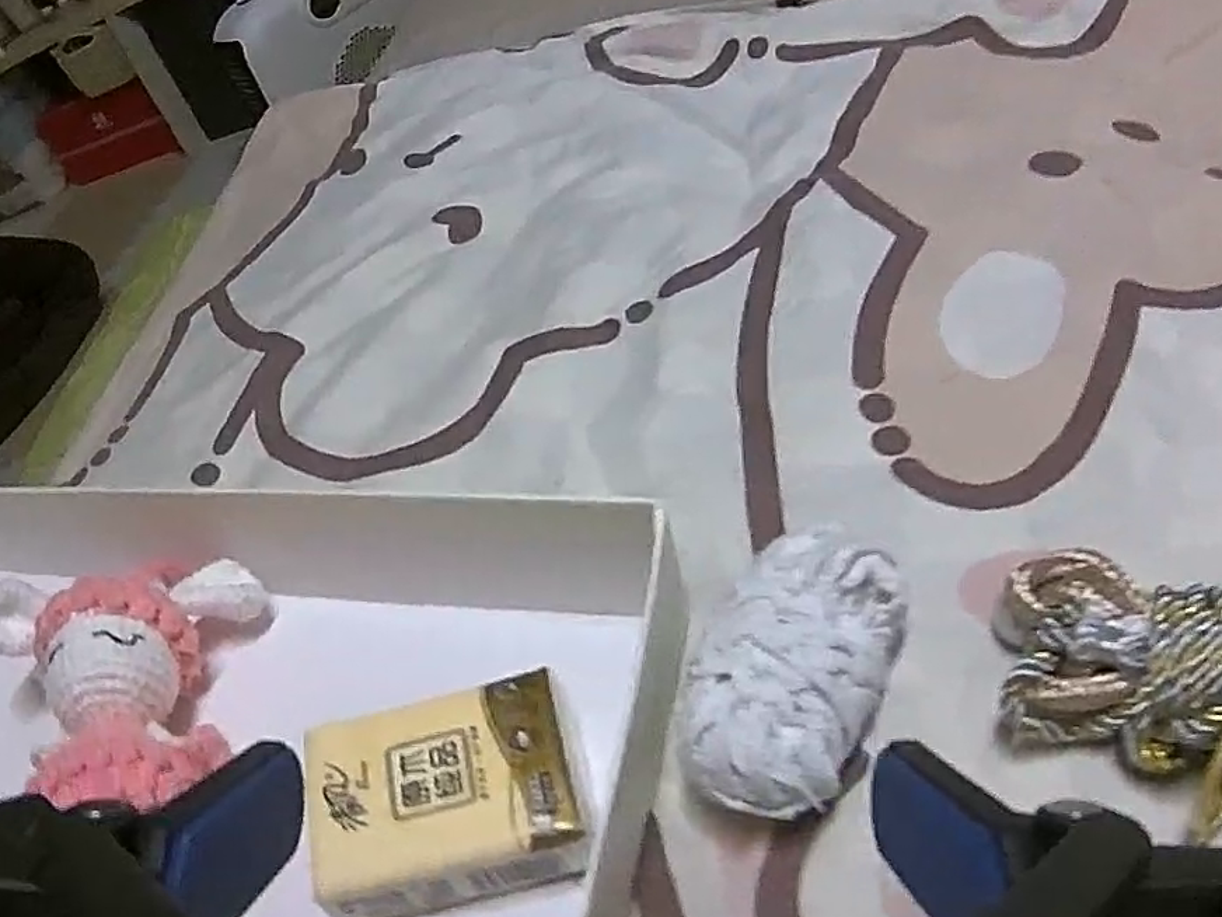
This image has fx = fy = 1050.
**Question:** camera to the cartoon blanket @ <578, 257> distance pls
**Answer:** 0.444 metres.

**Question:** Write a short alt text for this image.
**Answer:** A robot gripper above a crocheted doll and a yellow packet in a white box, with yarn and cord beside it on a cartoon-print cloth.

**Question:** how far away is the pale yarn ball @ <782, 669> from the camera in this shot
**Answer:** 0.248 metres.

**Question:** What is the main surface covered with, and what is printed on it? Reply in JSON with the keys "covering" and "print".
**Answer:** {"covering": "pale fabric", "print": "cartoon animals with brown outlines"}

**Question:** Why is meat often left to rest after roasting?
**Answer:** Resting lets the juices settle, so less of them run out when the meat is cut.

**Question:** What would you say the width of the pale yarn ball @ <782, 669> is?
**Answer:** 0.051 metres.

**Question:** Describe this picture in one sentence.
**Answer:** Two dark blue gripper jaws reach over a cartoon-print cloth, where a white box holds a pink and white crocheted doll and a yellow packet, with a bundle of white yarn and some coiled metallic-looking cord lying to its right.

